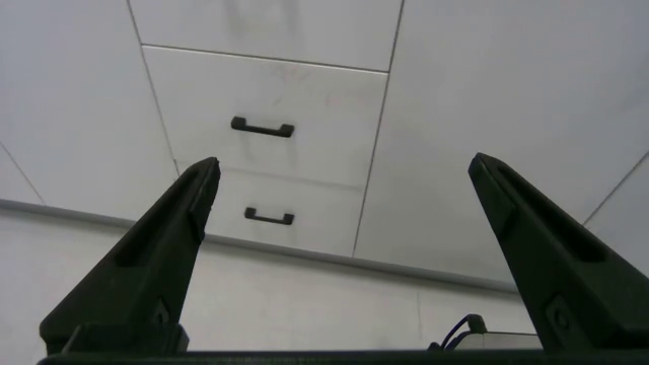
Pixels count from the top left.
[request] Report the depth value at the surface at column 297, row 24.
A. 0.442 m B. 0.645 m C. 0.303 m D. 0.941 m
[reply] A
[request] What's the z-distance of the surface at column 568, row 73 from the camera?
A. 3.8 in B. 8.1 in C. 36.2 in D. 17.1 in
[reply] D
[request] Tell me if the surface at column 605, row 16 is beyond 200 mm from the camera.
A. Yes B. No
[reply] A
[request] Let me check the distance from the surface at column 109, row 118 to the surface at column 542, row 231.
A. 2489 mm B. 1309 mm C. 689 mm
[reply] C
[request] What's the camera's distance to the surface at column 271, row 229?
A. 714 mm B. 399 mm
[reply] A
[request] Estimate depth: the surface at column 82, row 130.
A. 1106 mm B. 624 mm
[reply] B
